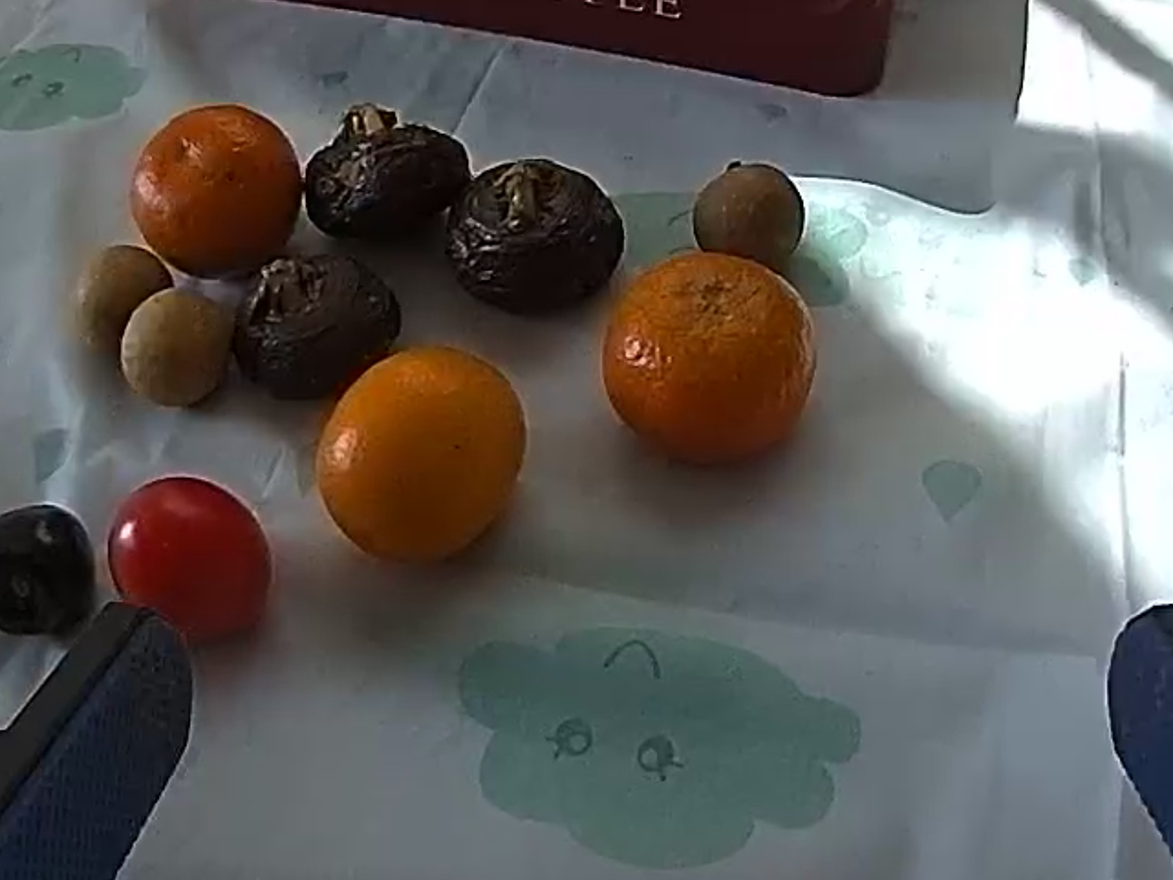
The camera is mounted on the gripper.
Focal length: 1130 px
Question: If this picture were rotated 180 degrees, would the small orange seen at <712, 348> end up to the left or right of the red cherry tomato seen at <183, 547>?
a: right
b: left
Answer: b

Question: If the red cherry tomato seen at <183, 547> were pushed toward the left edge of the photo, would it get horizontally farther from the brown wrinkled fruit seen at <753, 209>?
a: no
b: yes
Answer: b

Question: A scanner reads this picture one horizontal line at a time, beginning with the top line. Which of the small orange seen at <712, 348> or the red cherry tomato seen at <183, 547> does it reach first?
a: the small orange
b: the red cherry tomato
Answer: a

